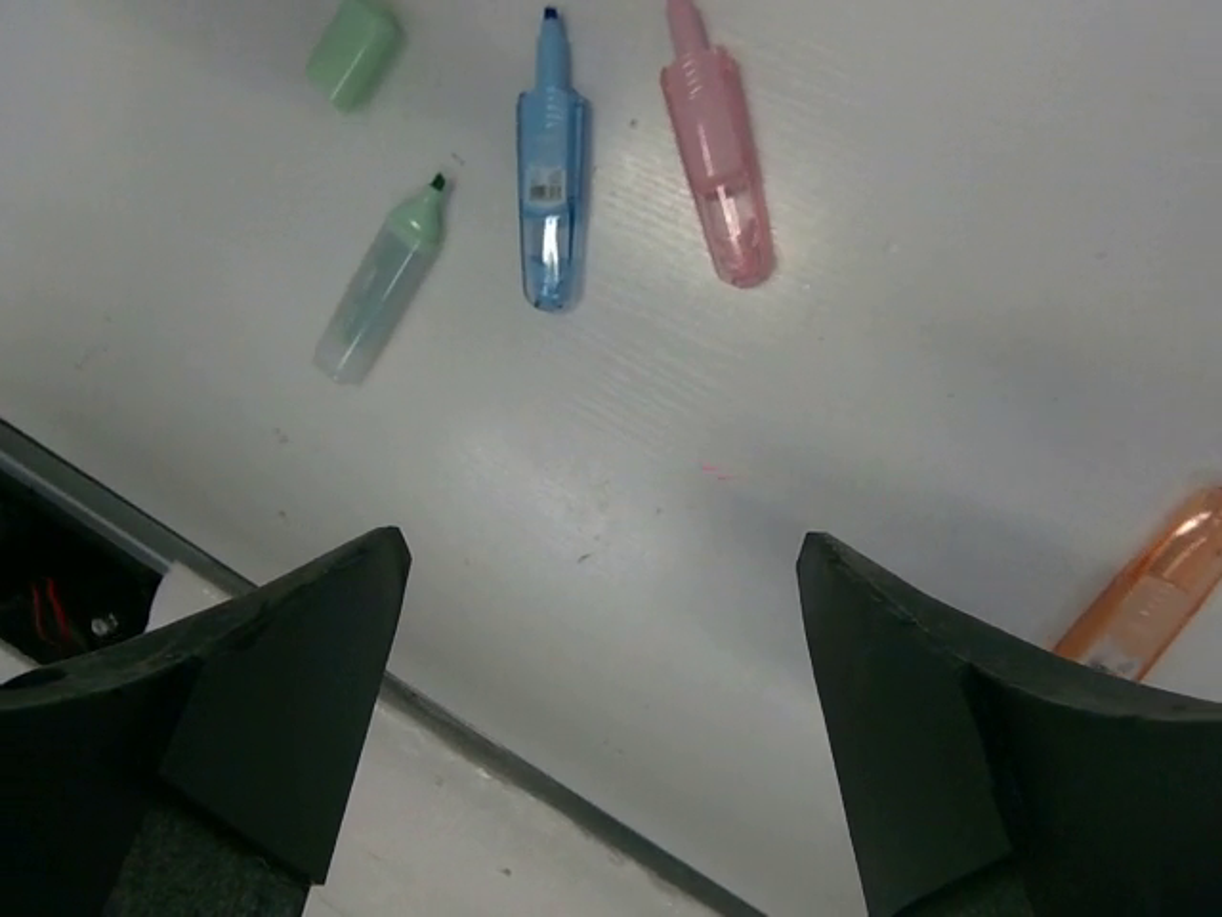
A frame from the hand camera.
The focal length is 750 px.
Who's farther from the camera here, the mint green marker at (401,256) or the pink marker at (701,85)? The mint green marker.
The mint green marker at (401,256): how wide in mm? ~27 millimeters.
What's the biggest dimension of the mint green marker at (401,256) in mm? ~105 millimeters.
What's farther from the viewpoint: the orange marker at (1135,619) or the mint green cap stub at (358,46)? The mint green cap stub.
